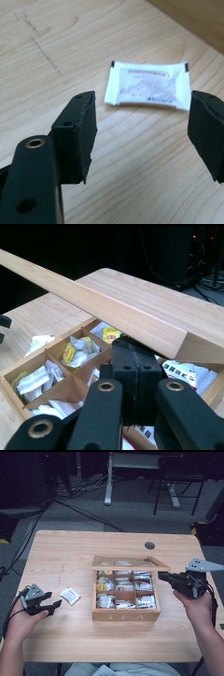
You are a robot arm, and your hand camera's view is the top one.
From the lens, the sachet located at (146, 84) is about 16.3 centimetres away.
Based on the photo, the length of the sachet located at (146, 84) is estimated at 6.6 centimetres.
